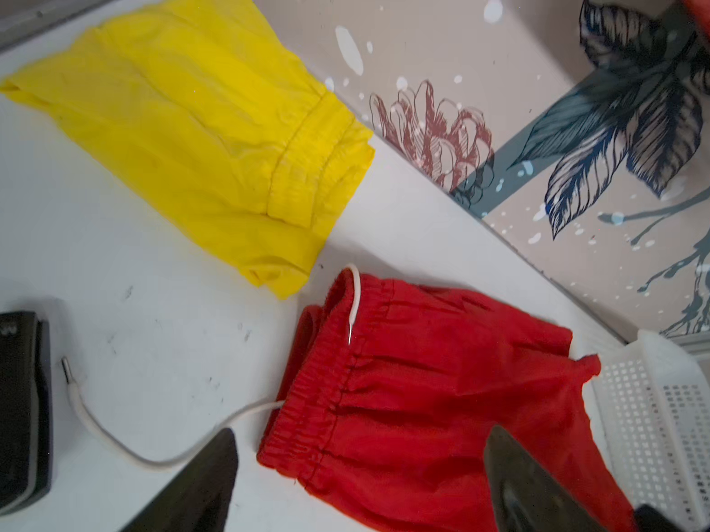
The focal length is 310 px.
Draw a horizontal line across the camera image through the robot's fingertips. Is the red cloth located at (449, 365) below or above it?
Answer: above
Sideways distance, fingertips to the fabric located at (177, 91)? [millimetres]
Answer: 170 left
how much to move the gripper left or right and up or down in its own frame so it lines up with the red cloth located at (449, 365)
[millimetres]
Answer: 104 right, 157 down
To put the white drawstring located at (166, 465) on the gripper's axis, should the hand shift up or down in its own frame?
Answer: down
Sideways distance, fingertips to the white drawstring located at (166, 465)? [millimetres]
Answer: 138 left
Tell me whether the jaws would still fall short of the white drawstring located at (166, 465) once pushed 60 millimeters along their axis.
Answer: yep
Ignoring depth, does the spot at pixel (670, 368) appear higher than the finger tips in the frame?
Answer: yep
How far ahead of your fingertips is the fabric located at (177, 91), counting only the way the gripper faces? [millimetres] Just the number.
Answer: 273
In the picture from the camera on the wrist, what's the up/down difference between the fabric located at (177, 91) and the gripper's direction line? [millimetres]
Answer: 96 up
